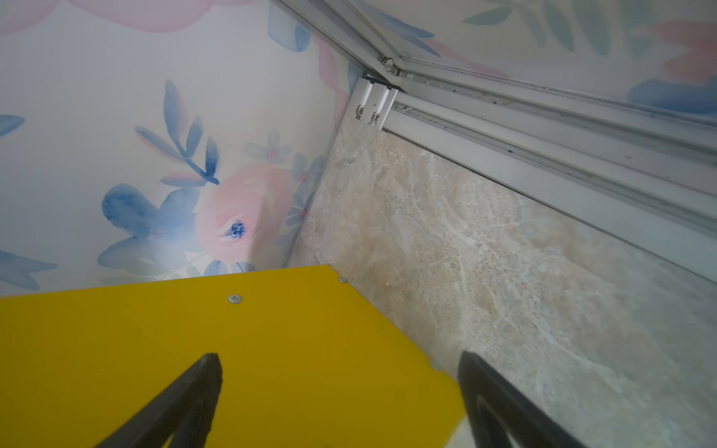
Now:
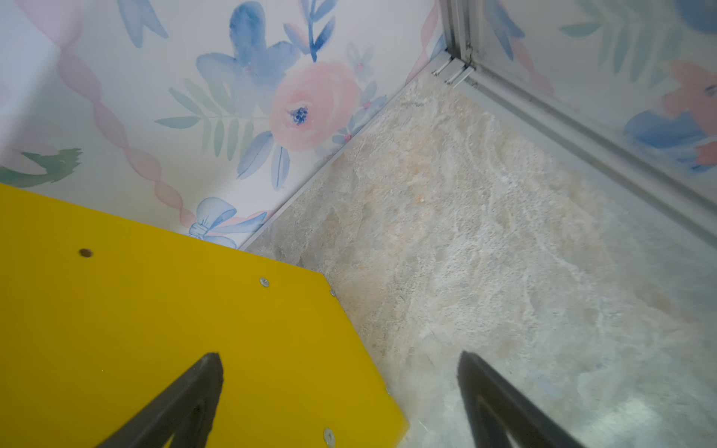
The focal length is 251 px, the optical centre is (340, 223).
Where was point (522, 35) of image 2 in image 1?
[431, 34]
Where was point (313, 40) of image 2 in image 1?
[202, 170]
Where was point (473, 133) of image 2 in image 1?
[417, 183]
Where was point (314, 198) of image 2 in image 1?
hidden
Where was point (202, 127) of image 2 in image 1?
hidden
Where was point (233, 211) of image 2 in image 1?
hidden
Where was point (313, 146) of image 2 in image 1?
[270, 242]
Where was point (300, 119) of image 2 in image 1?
[239, 232]
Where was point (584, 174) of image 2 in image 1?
[580, 212]
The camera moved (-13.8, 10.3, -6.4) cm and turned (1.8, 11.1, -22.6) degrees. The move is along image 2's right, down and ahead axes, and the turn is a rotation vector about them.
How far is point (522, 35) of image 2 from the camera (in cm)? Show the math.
Match in image 1: (431, 34)
Lens distortion: small, but non-square pixels can throw off triangulation
Depth ≈ 31.5 cm
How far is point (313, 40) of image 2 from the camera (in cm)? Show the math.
Match in image 1: (202, 170)
Lens distortion: small, but non-square pixels can throw off triangulation
Depth ≈ 31.5 cm
